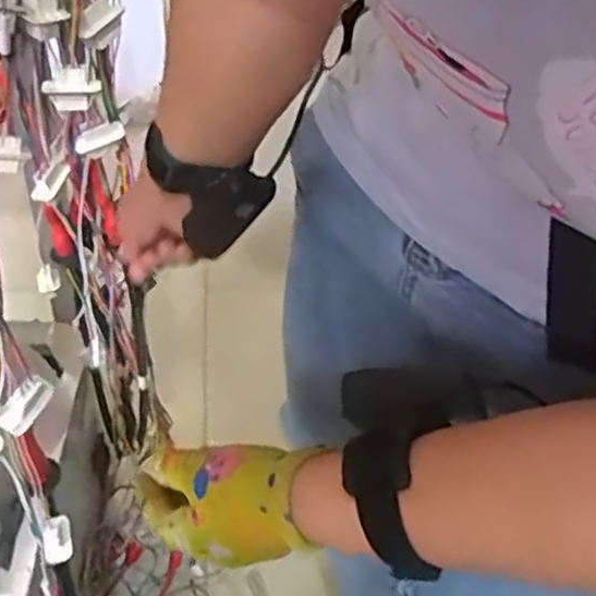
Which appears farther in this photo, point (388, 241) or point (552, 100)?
point (388, 241)

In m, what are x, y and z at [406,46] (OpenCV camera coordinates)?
(0.041, -0.097, 0.275)

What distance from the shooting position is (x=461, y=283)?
1.439 ft

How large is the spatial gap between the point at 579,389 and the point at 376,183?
0.157 metres

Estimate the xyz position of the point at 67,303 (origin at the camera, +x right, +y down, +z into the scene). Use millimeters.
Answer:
(-245, 5, 748)

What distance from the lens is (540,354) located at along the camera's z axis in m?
0.416

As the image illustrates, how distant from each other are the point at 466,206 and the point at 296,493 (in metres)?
0.177

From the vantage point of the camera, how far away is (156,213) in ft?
1.643

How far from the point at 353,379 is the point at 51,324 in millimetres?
493

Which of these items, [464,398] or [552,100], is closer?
[552,100]

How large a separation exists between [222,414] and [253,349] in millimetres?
112

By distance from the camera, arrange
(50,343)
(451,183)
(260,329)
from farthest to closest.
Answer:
(260,329)
(50,343)
(451,183)

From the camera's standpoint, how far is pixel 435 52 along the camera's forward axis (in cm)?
25.7

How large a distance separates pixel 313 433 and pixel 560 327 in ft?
0.860

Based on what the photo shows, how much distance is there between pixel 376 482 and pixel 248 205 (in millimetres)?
169

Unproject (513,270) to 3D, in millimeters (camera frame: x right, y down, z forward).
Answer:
(112, -17, 401)

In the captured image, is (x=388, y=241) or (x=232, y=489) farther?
(x=388, y=241)

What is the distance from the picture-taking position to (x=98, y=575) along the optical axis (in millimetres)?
912

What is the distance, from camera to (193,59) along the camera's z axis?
0.344m

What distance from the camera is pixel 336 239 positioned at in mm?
490

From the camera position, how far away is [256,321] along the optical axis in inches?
46.75

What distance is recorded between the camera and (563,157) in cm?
25.5

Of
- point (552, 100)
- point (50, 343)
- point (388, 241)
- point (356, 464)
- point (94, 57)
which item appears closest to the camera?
point (552, 100)
